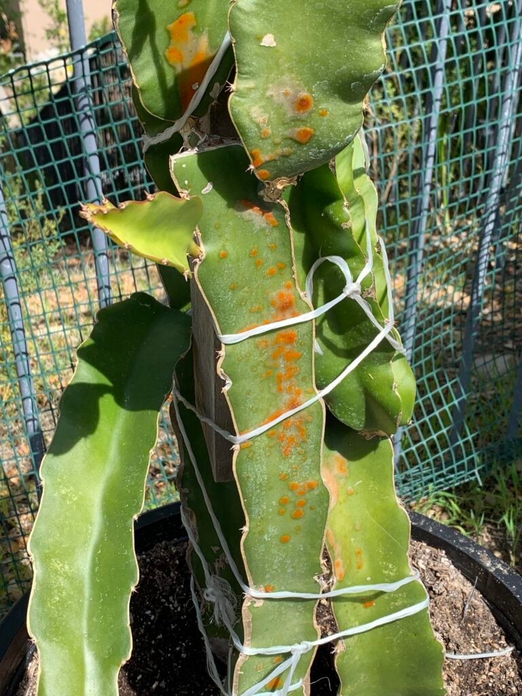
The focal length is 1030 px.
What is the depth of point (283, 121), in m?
0.659
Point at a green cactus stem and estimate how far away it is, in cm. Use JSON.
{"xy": [348, 321], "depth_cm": 79.4}
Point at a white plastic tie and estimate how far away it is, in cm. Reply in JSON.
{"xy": [192, 102], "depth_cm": 68.6}
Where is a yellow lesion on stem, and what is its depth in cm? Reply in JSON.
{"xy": [187, 55], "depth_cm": 68.0}
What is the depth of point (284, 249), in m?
0.716
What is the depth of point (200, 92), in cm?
68.2
